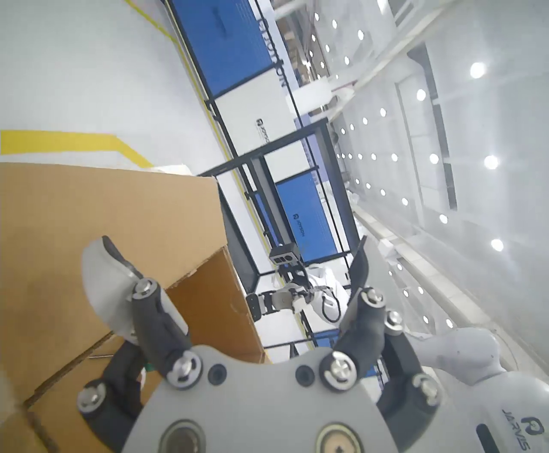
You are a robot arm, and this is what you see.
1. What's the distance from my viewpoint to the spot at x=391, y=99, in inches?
181 in.
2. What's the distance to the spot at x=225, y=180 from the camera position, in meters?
2.79 m.
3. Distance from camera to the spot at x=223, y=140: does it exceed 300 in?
No.
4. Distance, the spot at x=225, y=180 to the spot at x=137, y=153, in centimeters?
151 cm.
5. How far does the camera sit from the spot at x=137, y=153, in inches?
52 in.
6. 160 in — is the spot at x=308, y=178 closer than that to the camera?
Yes.
